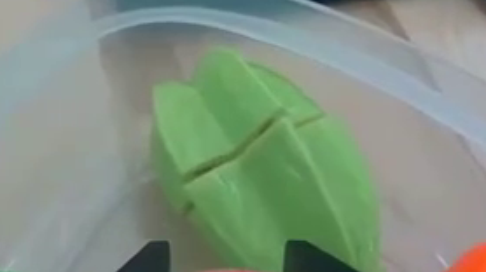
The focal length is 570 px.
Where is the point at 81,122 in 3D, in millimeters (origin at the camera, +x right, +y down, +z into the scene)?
(-55, -4, 189)

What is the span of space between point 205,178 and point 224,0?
0.057 metres

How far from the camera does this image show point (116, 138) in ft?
0.620

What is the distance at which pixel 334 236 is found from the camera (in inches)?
5.59

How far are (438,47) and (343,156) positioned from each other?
0.421 feet

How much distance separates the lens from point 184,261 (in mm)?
165

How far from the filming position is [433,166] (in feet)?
0.717

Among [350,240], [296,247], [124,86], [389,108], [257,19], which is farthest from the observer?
[389,108]

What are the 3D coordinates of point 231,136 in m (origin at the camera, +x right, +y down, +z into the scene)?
(-0.003, 0.000, 0.150)

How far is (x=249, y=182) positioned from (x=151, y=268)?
0.197 ft

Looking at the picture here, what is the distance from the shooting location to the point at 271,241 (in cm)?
14.3

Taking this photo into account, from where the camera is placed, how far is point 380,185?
0.207 meters

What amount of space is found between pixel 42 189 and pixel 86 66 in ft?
0.173

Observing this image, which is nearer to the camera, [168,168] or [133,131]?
[168,168]

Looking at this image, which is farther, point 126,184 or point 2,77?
point 126,184

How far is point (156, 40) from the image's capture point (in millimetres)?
219

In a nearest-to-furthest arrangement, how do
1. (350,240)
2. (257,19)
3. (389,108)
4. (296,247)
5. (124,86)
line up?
(296,247), (350,240), (257,19), (124,86), (389,108)

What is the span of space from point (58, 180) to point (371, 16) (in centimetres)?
15.5

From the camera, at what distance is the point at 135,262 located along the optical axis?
3.64 inches

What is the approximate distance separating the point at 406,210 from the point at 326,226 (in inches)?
2.74

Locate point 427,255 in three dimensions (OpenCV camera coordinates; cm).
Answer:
(6.0, 4.0, 19.2)

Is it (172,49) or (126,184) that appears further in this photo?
(172,49)

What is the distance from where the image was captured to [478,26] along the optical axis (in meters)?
0.272
